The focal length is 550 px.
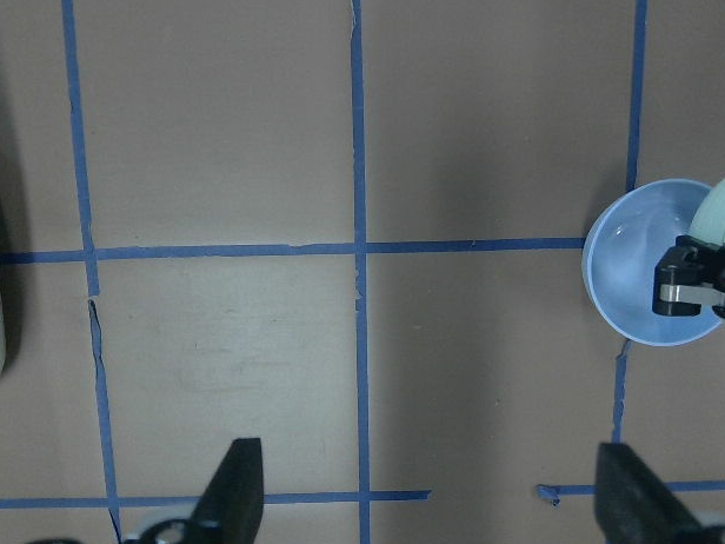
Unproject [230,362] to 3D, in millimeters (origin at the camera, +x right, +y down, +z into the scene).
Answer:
(-124, 84, 510)

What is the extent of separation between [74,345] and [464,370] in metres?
0.364

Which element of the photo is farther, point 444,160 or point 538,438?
point 538,438

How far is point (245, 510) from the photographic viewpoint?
13.0 centimetres

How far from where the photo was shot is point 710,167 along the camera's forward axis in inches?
19.10

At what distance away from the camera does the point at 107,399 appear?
51.6 cm

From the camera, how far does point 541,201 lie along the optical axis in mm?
490

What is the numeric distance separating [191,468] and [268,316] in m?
0.170

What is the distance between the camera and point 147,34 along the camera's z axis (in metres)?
0.469

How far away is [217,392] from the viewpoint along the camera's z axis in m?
0.515

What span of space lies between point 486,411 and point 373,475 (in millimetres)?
125

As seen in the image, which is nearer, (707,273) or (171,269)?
(707,273)

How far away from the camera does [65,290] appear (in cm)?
50.1

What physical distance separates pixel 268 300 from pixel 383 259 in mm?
111

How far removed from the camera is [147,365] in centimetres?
51.1

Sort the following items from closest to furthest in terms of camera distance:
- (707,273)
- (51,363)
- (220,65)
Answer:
1. (707,273)
2. (220,65)
3. (51,363)

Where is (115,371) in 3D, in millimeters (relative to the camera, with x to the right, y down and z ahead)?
(-231, 93, 512)

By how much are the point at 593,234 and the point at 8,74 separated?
20.38 inches

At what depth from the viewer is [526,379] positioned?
512 millimetres

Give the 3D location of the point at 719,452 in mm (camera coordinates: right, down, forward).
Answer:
(346, 175, 522)

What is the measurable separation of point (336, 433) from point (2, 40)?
0.456m

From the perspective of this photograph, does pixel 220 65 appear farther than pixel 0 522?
No

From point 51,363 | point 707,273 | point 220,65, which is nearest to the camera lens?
point 707,273
